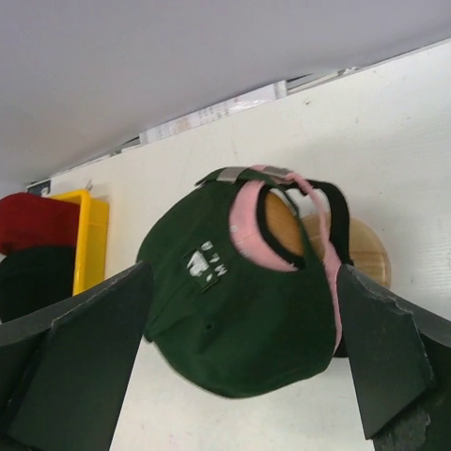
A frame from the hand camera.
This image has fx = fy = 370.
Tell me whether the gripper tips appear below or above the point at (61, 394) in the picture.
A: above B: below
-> A: above
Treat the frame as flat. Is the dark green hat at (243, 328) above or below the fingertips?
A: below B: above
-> A: below
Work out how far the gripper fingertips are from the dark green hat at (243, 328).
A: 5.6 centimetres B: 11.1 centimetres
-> B: 11.1 centimetres
